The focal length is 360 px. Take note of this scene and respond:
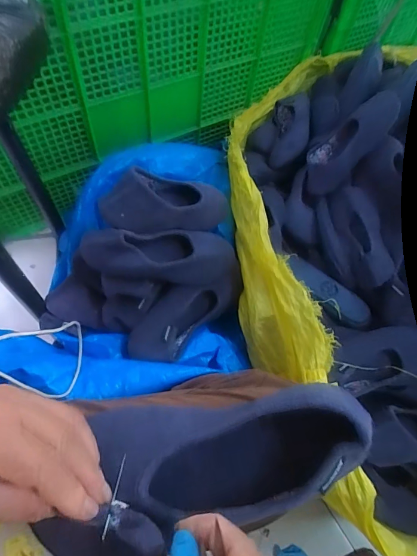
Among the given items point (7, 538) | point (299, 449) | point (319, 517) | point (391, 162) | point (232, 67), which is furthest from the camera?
point (232, 67)

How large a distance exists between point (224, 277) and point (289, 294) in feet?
0.470

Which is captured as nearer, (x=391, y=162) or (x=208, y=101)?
(x=391, y=162)

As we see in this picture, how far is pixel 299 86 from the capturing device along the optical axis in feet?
3.349

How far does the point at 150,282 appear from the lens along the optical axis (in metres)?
0.580

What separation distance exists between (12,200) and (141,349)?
21.19 inches

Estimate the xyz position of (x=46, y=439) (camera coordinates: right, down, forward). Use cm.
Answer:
(-9.7, 9.6, 21.5)

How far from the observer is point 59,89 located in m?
0.693

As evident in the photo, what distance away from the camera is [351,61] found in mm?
933

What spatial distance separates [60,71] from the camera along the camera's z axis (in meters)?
0.664

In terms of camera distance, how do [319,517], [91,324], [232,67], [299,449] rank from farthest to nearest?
[232,67]
[319,517]
[91,324]
[299,449]

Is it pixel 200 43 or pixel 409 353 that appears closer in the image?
pixel 409 353

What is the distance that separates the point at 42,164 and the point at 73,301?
1.319 ft

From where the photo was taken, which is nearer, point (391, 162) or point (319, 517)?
point (319, 517)

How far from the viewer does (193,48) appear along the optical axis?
0.787 meters

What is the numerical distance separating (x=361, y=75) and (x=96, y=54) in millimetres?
642

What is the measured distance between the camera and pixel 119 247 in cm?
49.8

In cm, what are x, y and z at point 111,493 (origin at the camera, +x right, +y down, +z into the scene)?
(-6.4, 14.2, 23.7)

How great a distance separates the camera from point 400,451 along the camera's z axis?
21.10 inches

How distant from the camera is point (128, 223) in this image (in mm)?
521

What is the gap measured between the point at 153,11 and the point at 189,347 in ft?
2.025

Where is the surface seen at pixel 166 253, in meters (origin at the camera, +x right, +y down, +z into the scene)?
(-0.065, -0.037, 0.554)

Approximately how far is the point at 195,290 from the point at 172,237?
0.098m
